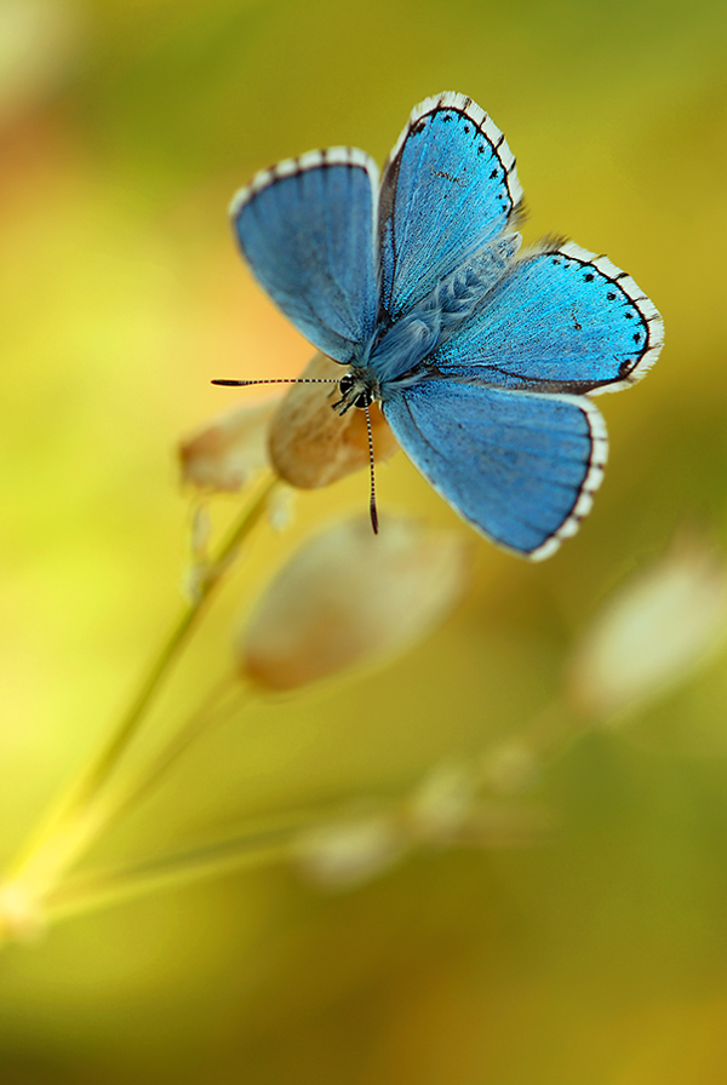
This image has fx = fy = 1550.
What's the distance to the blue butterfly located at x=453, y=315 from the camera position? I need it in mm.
The blue butterfly located at x=453, y=315 sits about 101 millimeters away.
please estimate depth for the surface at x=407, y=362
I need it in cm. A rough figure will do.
10 centimeters from the camera.
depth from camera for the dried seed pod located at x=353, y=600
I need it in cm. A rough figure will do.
That's 11 centimeters.
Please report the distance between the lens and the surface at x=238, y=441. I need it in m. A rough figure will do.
It's about 0.10 meters away.
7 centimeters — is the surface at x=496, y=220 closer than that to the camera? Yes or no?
No.
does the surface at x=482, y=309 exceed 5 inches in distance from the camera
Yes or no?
No.
